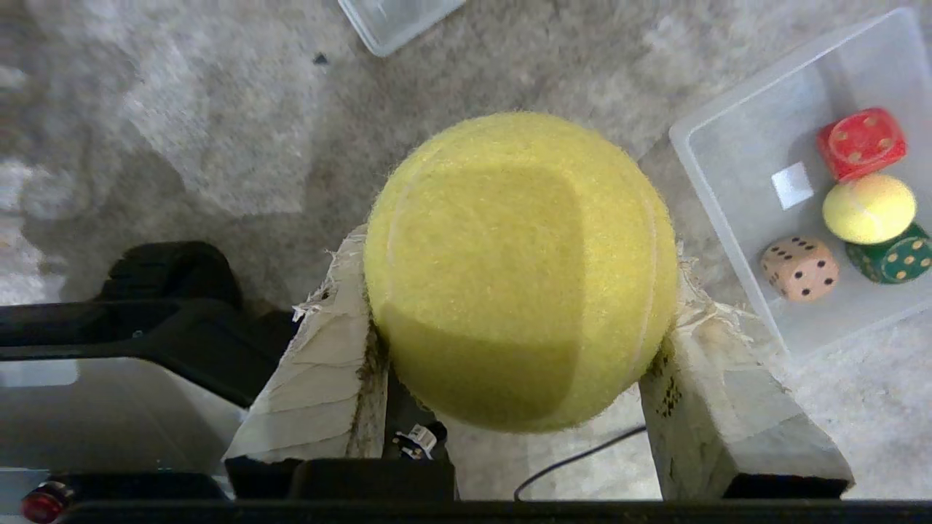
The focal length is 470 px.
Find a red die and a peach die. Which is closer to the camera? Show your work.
Red die: at (862, 142), depth ~ 39.6 cm
Peach die: at (799, 268), depth ~ 44.5 cm
Depths: 39.6 < 44.5
Closer: red die
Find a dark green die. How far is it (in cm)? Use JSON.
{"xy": [892, 255], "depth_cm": 43.5}
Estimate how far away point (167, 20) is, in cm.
43.6
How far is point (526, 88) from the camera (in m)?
0.44
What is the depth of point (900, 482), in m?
0.61
